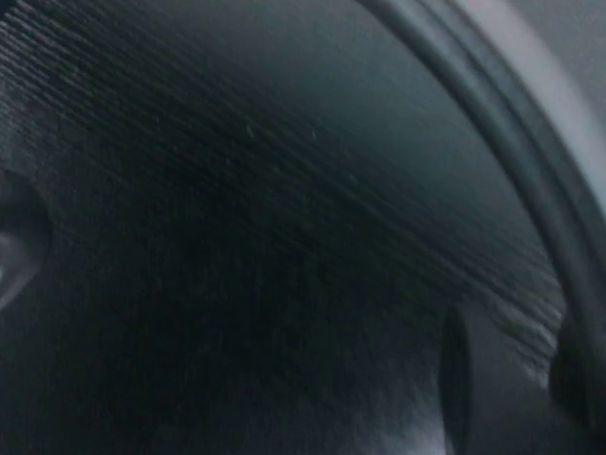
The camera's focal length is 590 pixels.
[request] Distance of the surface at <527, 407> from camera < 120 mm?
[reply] yes
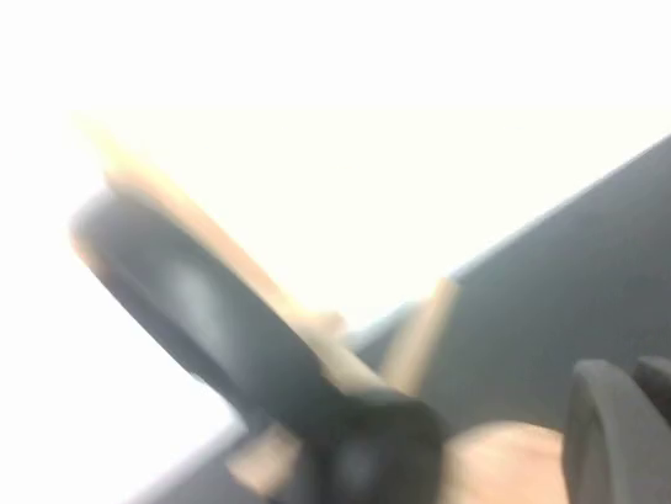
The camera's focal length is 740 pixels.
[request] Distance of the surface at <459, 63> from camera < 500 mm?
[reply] no
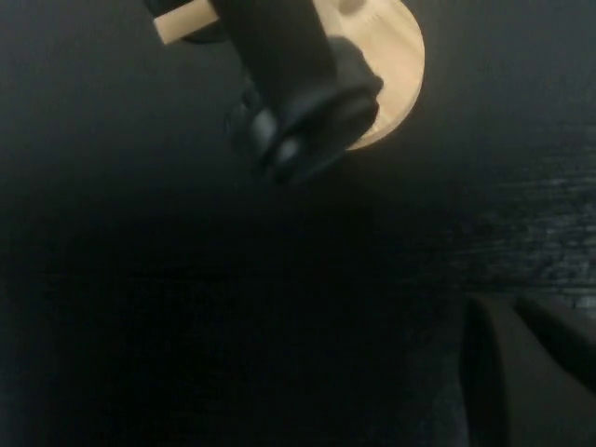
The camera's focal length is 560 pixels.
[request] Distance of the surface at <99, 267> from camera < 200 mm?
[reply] no
